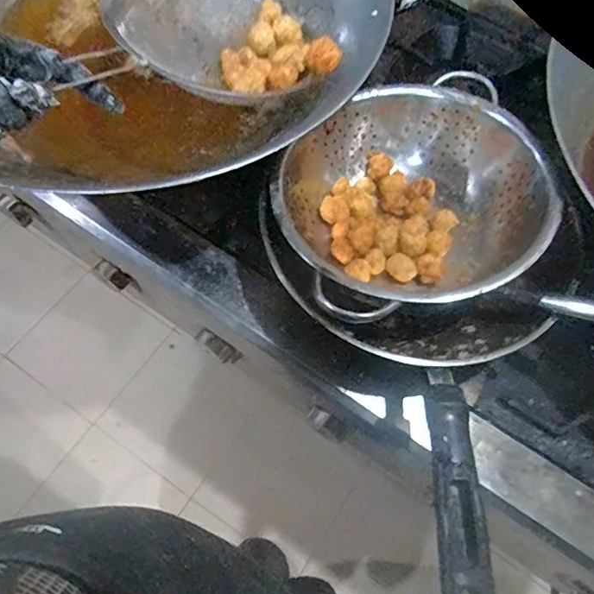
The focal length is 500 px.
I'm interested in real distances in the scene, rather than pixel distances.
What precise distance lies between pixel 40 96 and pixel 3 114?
0.090ft

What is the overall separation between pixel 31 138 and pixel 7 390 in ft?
3.114

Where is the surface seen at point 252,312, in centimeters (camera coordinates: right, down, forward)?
(-4.8, 1.7, 53.6)

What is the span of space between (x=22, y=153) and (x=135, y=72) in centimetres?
15.7

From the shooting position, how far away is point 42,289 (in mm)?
1369

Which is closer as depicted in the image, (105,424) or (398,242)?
(398,242)

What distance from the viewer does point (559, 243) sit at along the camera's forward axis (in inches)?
19.35

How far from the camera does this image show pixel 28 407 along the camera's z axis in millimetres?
1257

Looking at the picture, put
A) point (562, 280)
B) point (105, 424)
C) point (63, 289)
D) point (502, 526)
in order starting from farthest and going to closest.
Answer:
point (63, 289), point (105, 424), point (502, 526), point (562, 280)

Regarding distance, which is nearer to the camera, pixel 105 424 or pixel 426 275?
pixel 426 275

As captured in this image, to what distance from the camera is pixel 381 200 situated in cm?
57.2

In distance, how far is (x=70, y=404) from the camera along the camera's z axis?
1267 mm

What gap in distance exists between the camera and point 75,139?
561 millimetres

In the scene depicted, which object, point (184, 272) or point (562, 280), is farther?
point (184, 272)

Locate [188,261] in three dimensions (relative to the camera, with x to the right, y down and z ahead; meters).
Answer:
(-0.121, -0.040, 0.559)

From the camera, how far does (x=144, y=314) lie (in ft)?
4.426

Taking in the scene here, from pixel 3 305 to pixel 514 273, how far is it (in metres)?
1.366

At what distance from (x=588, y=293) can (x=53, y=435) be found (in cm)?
120.6

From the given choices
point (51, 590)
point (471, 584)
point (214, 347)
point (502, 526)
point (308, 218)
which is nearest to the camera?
point (51, 590)

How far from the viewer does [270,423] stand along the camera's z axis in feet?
3.998

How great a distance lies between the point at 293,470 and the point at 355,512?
17.2 cm

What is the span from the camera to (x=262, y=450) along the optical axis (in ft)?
3.960

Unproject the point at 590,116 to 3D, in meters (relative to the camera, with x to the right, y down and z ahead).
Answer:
(0.351, -0.217, 0.599)
